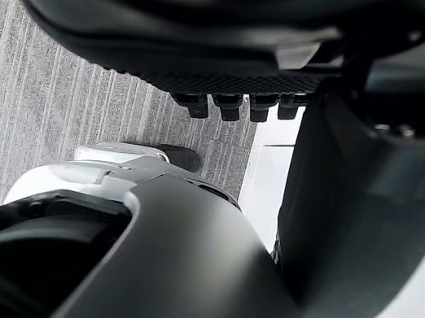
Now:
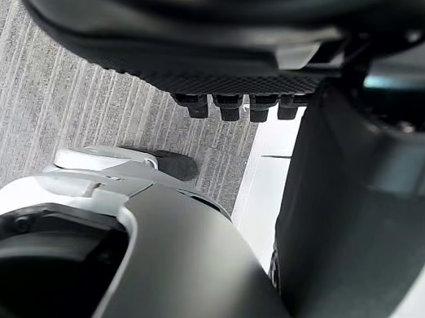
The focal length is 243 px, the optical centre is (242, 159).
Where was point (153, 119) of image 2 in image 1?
[154, 113]
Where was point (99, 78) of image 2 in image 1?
[99, 75]
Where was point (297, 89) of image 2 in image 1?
on the gripper
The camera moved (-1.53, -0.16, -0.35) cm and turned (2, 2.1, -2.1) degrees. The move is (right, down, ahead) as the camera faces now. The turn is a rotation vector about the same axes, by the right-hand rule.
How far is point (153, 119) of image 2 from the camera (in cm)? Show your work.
Same point in image 1: (154, 113)
Lens distortion: small
Corrected for the turn = (154, 113) rotated by (-2, -2.1, 2.1) degrees = (146, 118)
Shift in x = 146 - 153 = -7 px, too small to triangulate
Depth by eye ~ 58.1 cm
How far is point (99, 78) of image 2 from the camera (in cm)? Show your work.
Same point in image 1: (99, 75)
Lens distortion: small
Corrected for the turn = (99, 75) rotated by (-2, -2.1, 2.1) degrees = (92, 77)
Shift in x = 92 - 99 = -7 px, too small to triangulate
Depth by eye ~ 55.1 cm
